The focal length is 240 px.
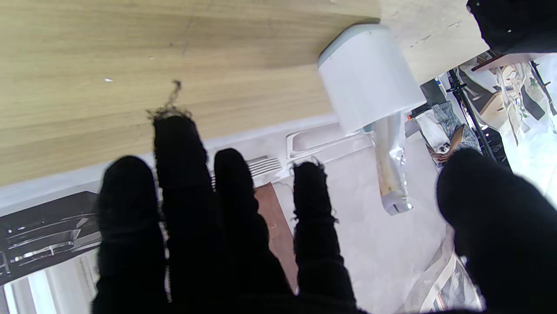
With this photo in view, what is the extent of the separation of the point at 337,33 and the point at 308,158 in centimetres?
43.8

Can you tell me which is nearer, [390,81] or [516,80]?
[390,81]

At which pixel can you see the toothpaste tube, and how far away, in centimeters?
[389,170], 25.7 centimeters

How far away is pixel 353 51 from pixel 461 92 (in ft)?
4.646

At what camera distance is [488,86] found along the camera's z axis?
1425 millimetres

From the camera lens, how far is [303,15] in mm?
225

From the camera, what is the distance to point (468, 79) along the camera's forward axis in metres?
1.343

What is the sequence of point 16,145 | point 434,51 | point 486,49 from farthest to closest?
1. point 486,49
2. point 434,51
3. point 16,145

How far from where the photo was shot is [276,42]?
0.826 feet

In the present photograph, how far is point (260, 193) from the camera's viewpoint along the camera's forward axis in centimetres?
60.4

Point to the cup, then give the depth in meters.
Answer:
(367, 75), 0.270 meters

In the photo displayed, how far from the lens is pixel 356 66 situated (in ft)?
0.902

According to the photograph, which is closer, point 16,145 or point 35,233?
point 16,145

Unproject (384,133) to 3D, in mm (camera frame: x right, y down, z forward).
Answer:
(128, -30, 268)

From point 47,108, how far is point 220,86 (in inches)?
6.67

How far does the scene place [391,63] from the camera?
270 millimetres

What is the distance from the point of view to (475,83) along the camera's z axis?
1374mm

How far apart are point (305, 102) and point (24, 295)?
606 mm

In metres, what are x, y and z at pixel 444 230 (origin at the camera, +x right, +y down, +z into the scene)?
(0.723, 0.293, 0.983)
